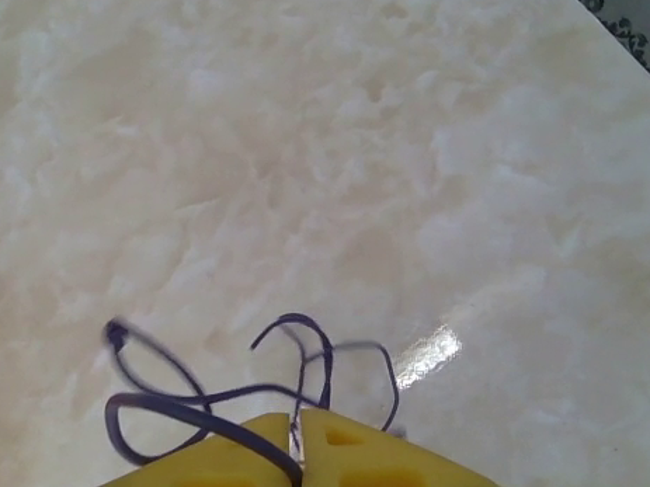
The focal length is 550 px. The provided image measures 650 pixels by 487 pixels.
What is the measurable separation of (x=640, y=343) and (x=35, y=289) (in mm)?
282

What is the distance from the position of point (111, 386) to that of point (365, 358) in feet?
0.390

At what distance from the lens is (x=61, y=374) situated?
25.5cm

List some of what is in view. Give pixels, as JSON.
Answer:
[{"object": "thin dark purple wire", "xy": [174, 397]}]

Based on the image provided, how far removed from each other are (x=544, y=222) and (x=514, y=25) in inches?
4.18

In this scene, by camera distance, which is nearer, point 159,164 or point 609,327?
point 609,327

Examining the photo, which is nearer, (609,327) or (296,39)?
(609,327)

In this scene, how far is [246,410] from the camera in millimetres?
248

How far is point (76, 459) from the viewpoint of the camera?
245mm

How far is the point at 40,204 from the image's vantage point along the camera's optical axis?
0.277m

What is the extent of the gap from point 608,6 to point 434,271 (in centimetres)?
18.7

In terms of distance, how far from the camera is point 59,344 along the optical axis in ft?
0.850

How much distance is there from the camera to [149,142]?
0.283 m

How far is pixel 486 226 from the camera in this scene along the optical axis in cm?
26.4

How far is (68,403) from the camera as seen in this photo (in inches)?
9.91

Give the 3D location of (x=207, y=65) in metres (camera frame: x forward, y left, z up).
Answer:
(0.293, 0.064, 0.096)

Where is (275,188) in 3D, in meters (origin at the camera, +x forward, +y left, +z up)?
(0.274, 0.025, 0.027)

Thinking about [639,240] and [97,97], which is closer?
[639,240]
